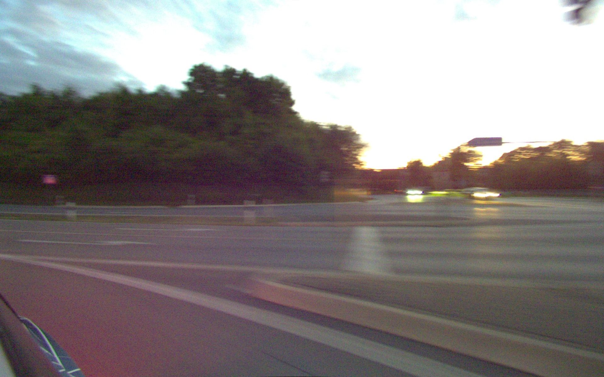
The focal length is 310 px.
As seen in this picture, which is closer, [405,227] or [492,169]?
[405,227]

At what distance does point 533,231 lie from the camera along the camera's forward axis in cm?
1065

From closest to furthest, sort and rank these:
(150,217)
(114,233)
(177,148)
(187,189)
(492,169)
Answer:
(114,233) < (150,217) < (187,189) < (177,148) < (492,169)

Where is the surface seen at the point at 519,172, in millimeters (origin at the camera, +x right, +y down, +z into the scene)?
(44448, -2958, 62840)

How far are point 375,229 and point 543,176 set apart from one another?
63463 mm

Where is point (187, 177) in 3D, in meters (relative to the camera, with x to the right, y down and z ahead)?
(-11.74, -1.09, 33.64)

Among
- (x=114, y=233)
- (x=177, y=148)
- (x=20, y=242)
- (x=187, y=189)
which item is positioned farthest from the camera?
(x=177, y=148)

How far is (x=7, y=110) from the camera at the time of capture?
60262 millimetres

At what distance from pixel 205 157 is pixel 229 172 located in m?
2.93

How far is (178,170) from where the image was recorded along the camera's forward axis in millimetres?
33243

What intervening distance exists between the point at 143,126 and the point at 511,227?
4163 centimetres

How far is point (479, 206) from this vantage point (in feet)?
78.8

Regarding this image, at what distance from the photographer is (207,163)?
33.2 m

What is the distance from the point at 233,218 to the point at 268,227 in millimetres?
5606

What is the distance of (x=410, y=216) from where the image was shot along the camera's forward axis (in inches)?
651

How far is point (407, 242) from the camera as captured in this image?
28.5ft

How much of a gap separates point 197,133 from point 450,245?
36777 mm

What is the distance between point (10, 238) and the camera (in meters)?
10.6

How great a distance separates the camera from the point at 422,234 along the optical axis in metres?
10.5

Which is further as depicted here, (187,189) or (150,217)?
(187,189)

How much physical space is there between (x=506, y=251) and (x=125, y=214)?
875 inches

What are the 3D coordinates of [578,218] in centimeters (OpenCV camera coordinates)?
(1291, 140, 1443)
